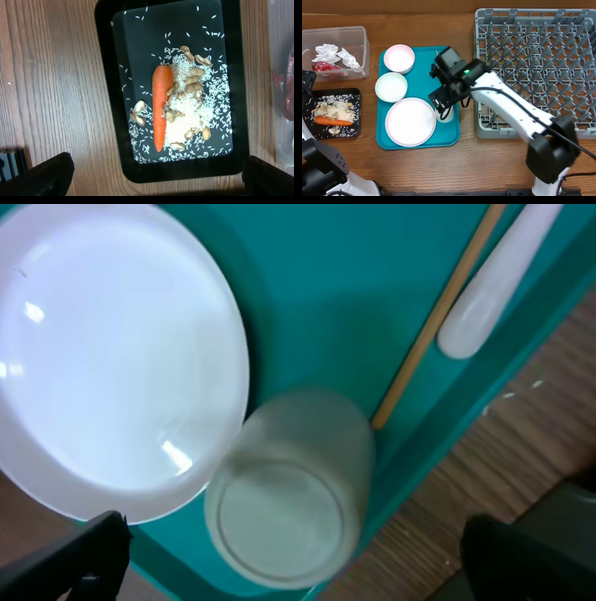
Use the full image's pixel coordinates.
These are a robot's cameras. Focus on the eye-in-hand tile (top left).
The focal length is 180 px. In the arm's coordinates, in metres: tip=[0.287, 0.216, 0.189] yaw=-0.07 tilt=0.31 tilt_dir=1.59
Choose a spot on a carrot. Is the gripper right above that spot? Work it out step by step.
Carrot: at (161, 105)
Where the gripper would land: (161, 106)
Error right in the picture ≈ 0.000 m
Error up in the picture ≈ 0.002 m
Picture right, in the arm's axes = (cos(yaw), sin(yaw)) = (cos(-0.07), sin(-0.07)) = (0.998, -0.070)
Picture up, in the arm's axes = (-sin(yaw), cos(yaw)) = (0.070, 0.998)
Move = error right · picture right + error up · picture up = 0.000 · (0.998, -0.070) + 0.002 · (0.070, 0.998) = (0.000, 0.002) m
New position = tip + move = (0.287, 0.216) + (0.000, 0.002) = (0.287, 0.218) m
Length of the move = √(0.000² + 0.002²) = 0.002 m
Lined up (within 0.02 m)? 0.002 < 0.02, so yes
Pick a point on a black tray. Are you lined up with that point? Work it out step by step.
Black tray: at (113, 82)
Where the gripper would land: (161, 106)
Error right in the picture ≈ -0.075 m
Error up in the picture ≈ 0.033 m
Picture right, in the arm's axes = (cos(yaw), sin(yaw)) = (cos(-0.07), sin(-0.07)) = (0.998, -0.070)
Picture up, in the arm's axes = (-sin(yaw), cos(yaw)) = (0.070, 0.998)
Move = error right · picture right + error up · picture up = -0.075 · (0.998, -0.070) + 0.033 · (0.070, 0.998) = (-0.073, 0.038) m
New position = tip + move = (0.287, 0.216) + (-0.073, 0.038) = (0.214, 0.254) m
Length of the move = √((-0.073)² + 0.038²) = 0.082 m
Lined up (within 0.02 m)? 0.082 ≥ 0.02, so no
